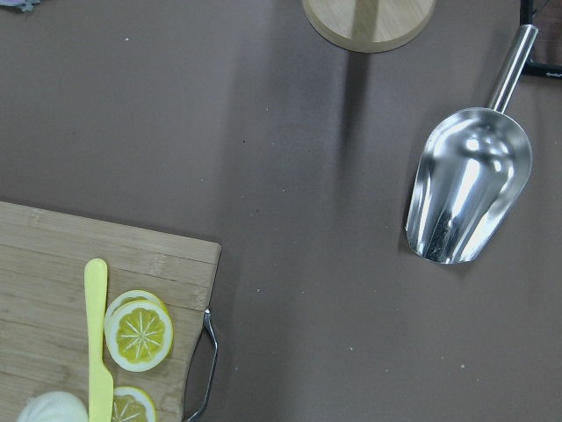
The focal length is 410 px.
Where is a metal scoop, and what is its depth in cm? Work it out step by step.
Location: (470, 194)
Endpoints: (454, 113), (531, 165)
Span in pixels = sqrt((531 - 454)^2 + (165 - 113)^2) = 93 px
Real span ≈ 8.4 cm
Distance = focal length * real span / span in pixels = 410 * 8.4 / 93 = 37.0 cm
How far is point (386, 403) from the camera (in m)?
0.370
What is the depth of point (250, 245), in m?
0.405
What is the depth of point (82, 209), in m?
0.417
